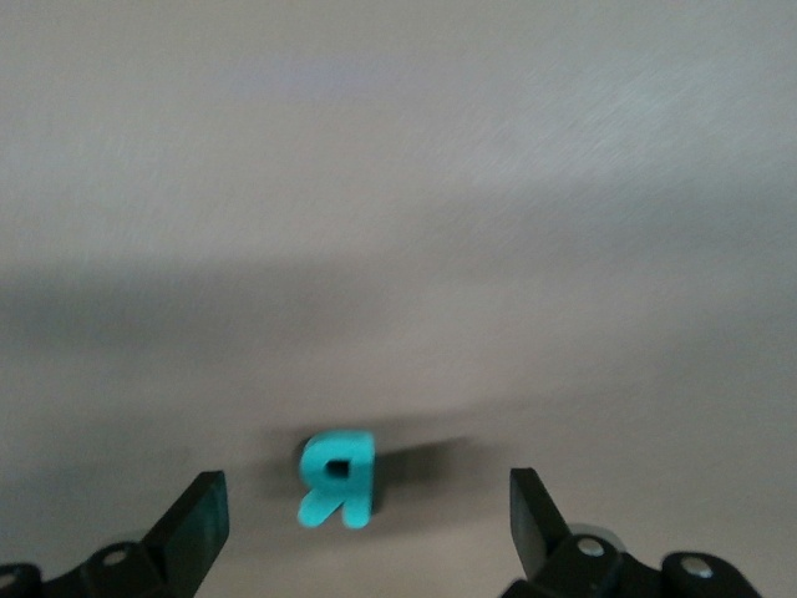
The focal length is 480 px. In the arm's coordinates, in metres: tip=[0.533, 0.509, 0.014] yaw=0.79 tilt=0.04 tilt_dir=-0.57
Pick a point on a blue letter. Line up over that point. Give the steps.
Blue letter: at (336, 466)
Spot straight below the gripper: (370, 470)
Error right in the image: about -0.012 m
Error up in the image: about -0.001 m
Image right, in the arm's axes = (cos(yaw), sin(yaw)) = (cos(0.79), sin(0.79)) = (0.704, 0.710)
Image up, in the arm's axes = (-sin(yaw), cos(yaw)) = (-0.710, 0.704)
Move = error right * image right + error up * image up = -0.012 * (0.704, 0.710) + (-0.001) * (-0.710, 0.704) = (-0.008, -0.009) m
Target = tip + move = (0.533, 0.509) + (-0.008, -0.009) = (0.525, 0.500) m
Length of the move = sqrt((-0.008)^2 + (-0.009)^2) = 0.012 m
Already lined up (within 0.02 m)? 0.012 < 0.02, so yes
